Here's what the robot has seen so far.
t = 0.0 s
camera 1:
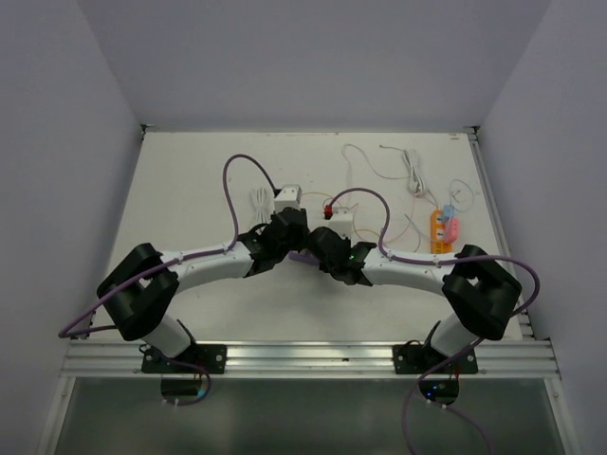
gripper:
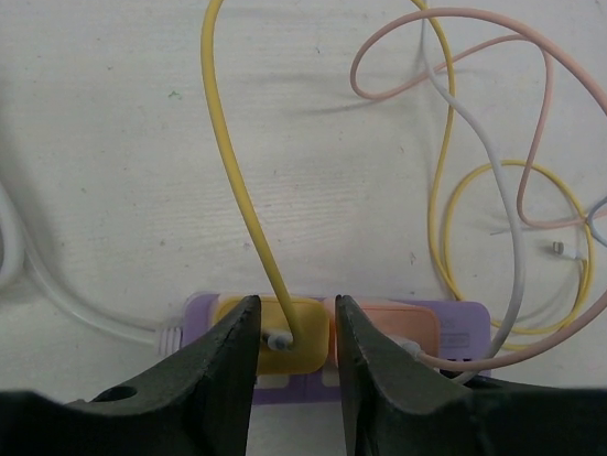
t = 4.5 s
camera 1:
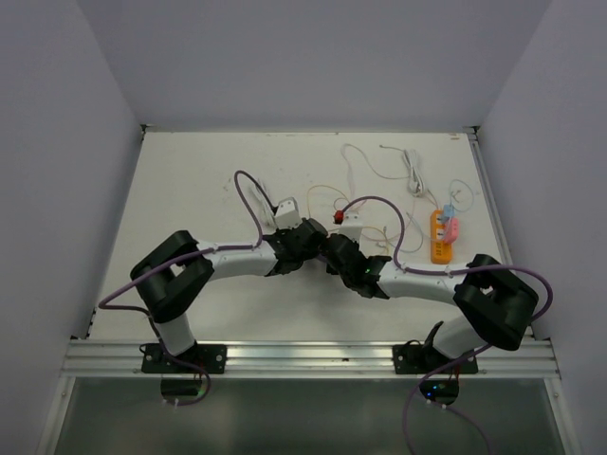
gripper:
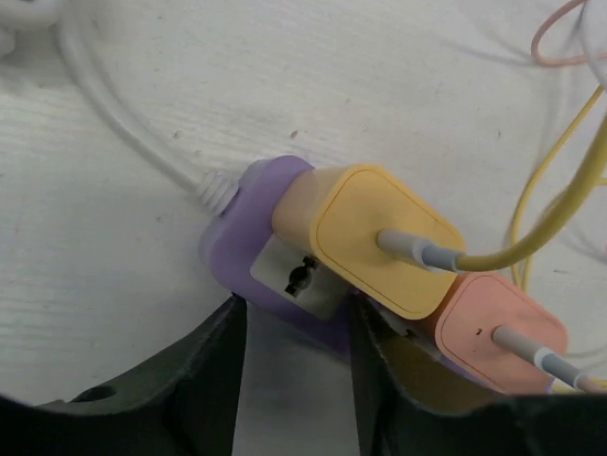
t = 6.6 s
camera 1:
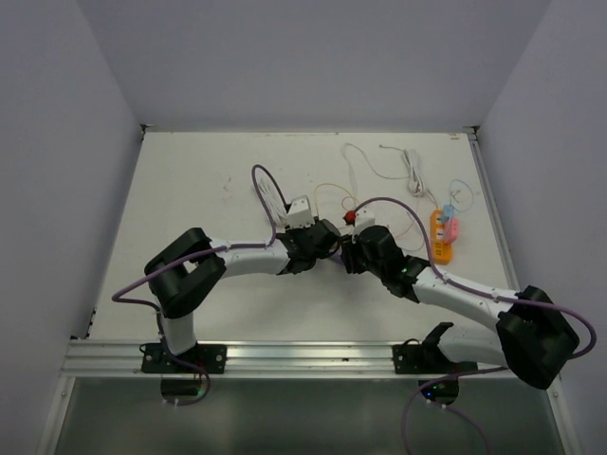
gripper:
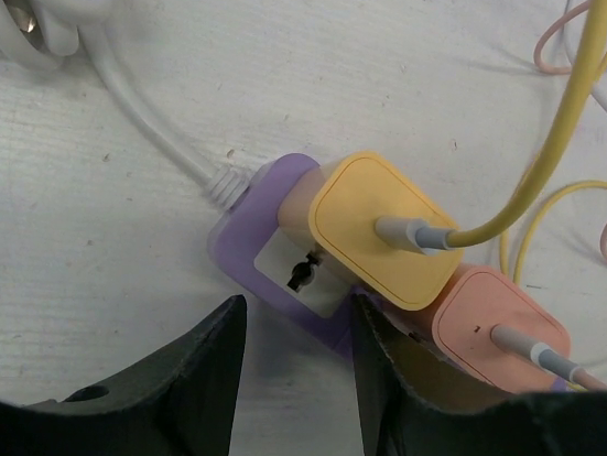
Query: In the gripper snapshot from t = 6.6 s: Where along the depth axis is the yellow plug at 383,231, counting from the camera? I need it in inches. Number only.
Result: 4.0
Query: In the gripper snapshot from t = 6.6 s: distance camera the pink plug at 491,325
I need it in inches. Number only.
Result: 4.5
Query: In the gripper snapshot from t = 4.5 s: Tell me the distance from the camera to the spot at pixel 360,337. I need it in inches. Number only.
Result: 4.4
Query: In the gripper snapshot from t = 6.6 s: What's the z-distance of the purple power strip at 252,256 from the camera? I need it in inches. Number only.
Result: 5.6
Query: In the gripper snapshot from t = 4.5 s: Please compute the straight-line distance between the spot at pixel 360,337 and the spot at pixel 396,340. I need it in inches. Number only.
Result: 0.5
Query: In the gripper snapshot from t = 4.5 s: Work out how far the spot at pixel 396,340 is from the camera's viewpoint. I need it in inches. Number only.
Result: 4.0
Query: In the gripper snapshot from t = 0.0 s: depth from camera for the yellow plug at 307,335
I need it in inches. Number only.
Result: 6.1
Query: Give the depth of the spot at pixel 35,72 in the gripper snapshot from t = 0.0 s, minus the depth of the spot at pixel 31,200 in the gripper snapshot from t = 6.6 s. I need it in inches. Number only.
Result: 2.4
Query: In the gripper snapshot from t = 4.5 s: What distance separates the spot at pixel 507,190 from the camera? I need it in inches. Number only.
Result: 7.9
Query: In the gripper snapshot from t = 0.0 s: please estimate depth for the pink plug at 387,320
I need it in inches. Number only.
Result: 6.4
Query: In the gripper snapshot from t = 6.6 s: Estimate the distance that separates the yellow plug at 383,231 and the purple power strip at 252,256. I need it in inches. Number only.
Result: 2.1
